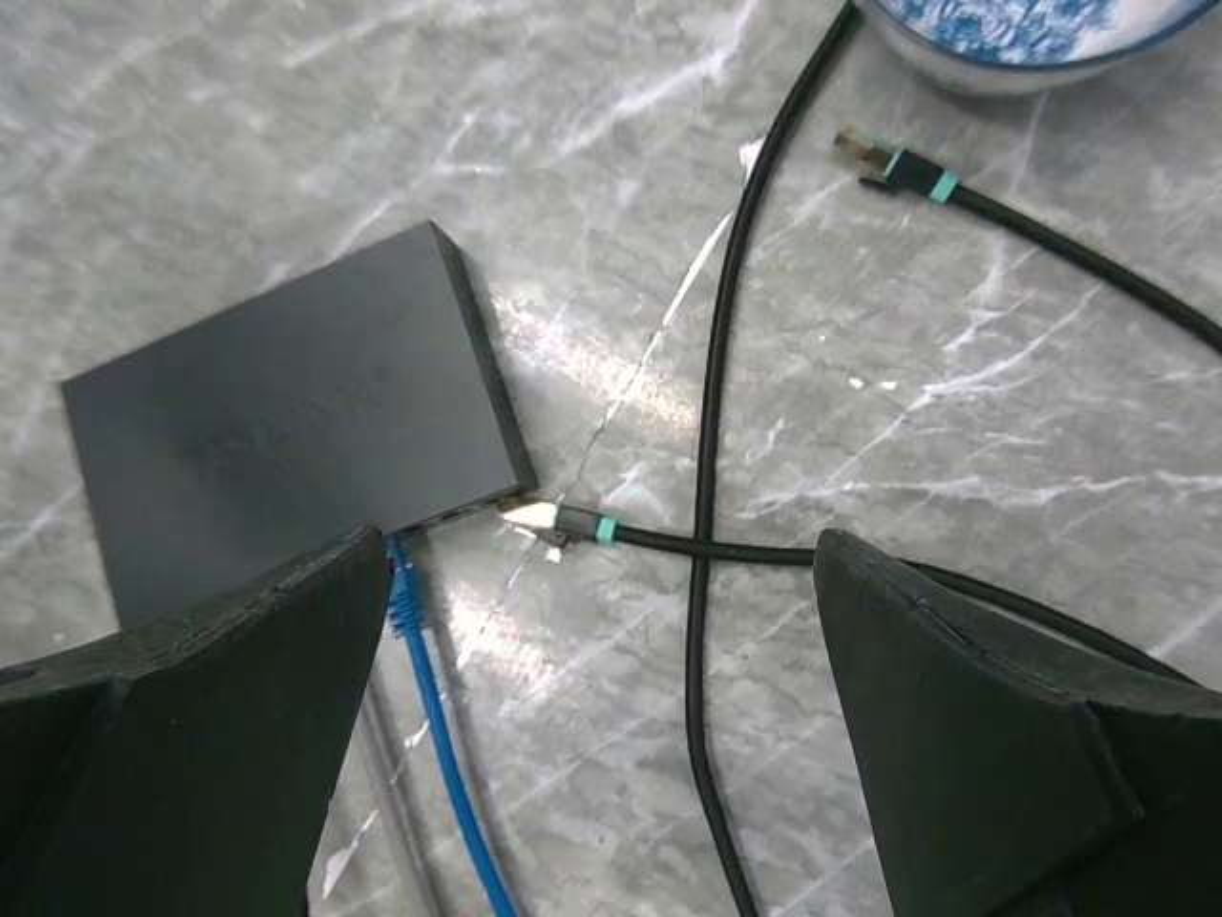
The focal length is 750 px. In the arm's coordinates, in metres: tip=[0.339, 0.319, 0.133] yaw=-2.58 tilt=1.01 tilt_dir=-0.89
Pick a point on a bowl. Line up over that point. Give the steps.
Bowl: at (990, 27)
Where the gripper would land: (671, 550)
Error right in the picture ≈ 0.109 m
Error up in the picture ≈ 0.175 m
Picture right, in the arm's axes = (cos(yaw), sin(yaw)) = (cos(-2.58), sin(-2.58)) = (-0.846, -0.533)
Picture up, in the arm's axes = (-sin(yaw), cos(yaw)) = (0.533, -0.846)
Move = error right * picture right + error up * picture up = 0.109 * (-0.846, -0.533) + 0.175 * (0.533, -0.846) = (0.001, -0.206) m
New position = tip + move = (0.339, 0.319) + (0.001, -0.206) = (0.340, 0.113) m
Distance to move = sqrt(0.001^2 + (-0.206)^2) = 0.206 m
Lined up before the move (within 0.02 m)? 0.206 >= 0.02, so no
